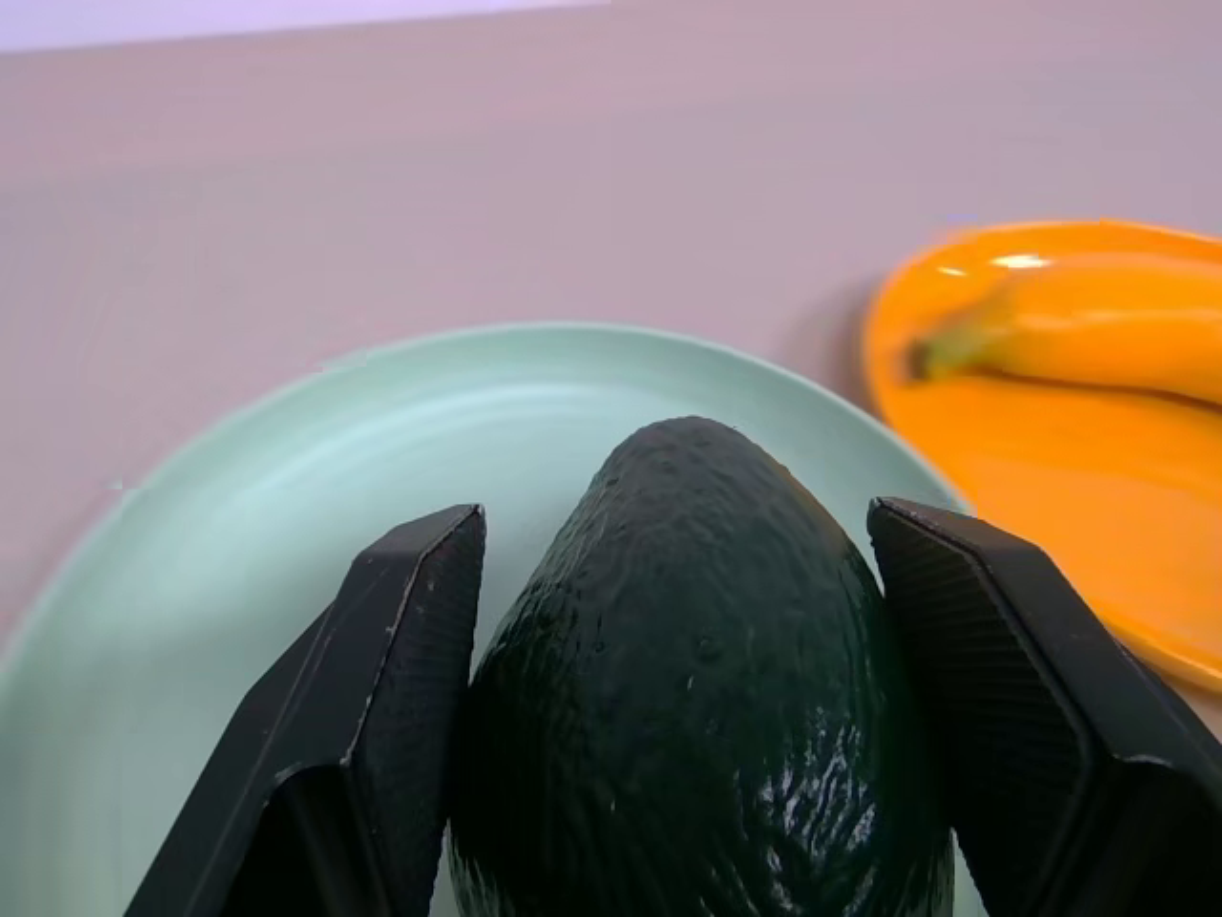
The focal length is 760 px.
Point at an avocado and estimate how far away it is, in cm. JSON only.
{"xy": [690, 740], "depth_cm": 6.6}
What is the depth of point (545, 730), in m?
0.07
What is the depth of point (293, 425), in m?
0.20
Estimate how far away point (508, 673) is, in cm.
8.1
